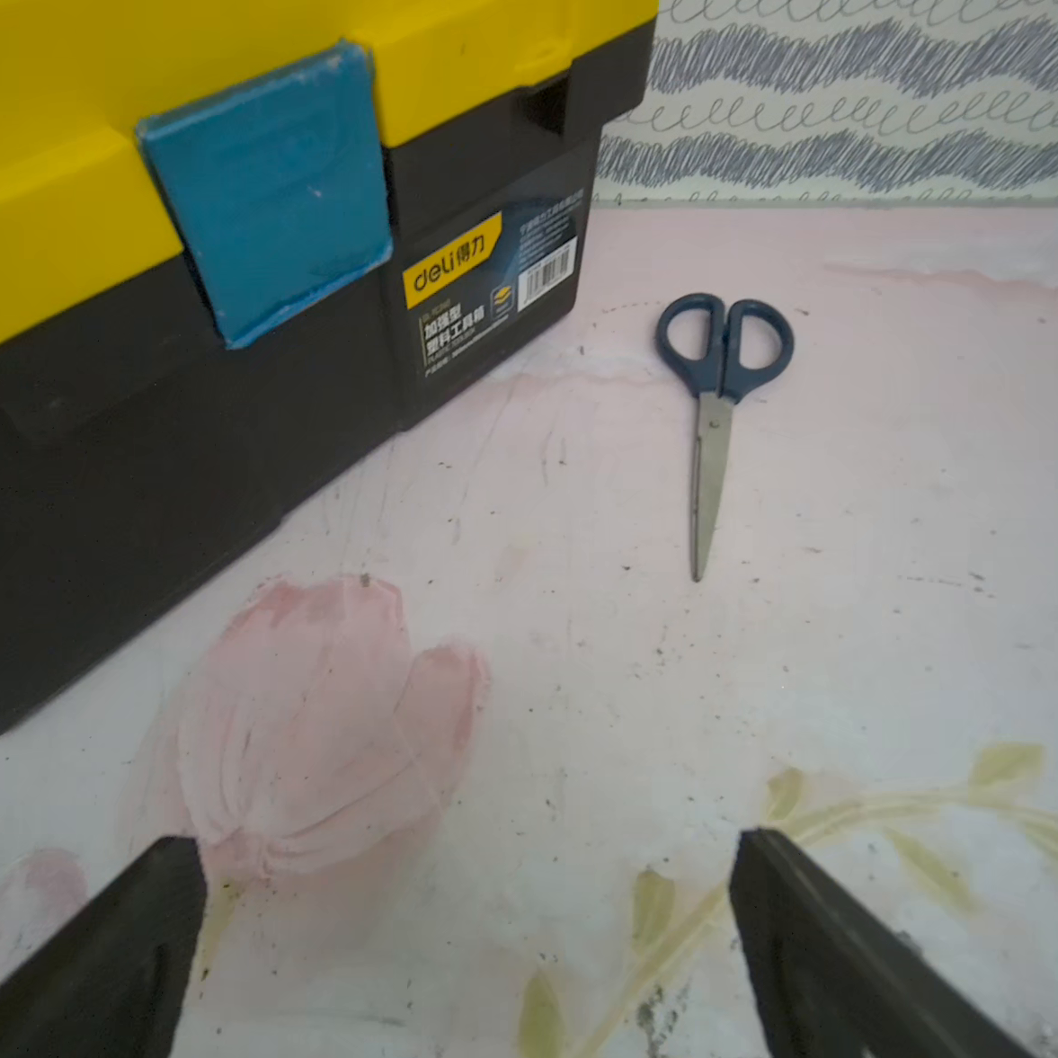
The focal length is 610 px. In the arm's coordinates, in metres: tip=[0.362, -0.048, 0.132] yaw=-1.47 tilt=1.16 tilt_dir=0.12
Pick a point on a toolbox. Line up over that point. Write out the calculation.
Toolbox: at (50, 271)
Going straight down, the gripper lands at: (483, 959)
Error right in the image ≈ -0.094 m
Error up in the image ≈ 0.109 m
Image right, in the arm's axes = (cos(yaw), sin(yaw)) = (cos(-1.47), sin(-1.47)) = (0.101, -0.995)
Image up, in the arm's axes = (-sin(yaw), cos(yaw)) = (0.995, 0.101)
Move = error right × image right + error up × image up = -0.094 × (0.101, -0.995) + 0.109 × (0.995, 0.101) = (0.099, 0.105) m
Goal = tip + move = (0.362, -0.048) + (0.099, 0.105) = (0.461, 0.057) m
Distance to move = √(0.099² + 0.105²) = 0.144 m
Lined up already (within 0.02 m)? 0.144 ≥ 0.02, so no
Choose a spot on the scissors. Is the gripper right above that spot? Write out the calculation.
Scissors: at (715, 376)
Going straight down, the gripper lands at: (483, 959)
Error right in the image ≈ 0.119 m
Error up in the image ≈ 0.222 m
Image right, in the arm's axes = (cos(yaw), sin(yaw)) = (cos(-1.47), sin(-1.47)) = (0.101, -0.995)
Image up, in the arm's axes = (-sin(yaw), cos(yaw)) = (0.995, 0.101)
Move = error right × image right + error up × image up = 0.119 × (0.101, -0.995) + 0.222 × (0.995, 0.101) = (0.233, -0.096) m
Goal = tip + move = (0.362, -0.048) + (0.233, -0.096) = (0.595, -0.144) m
Distance to move = √(0.233² + (-0.096)²) = 0.252 m
Lined up (within 0.02 m)? 0.252 ≥ 0.02, so no
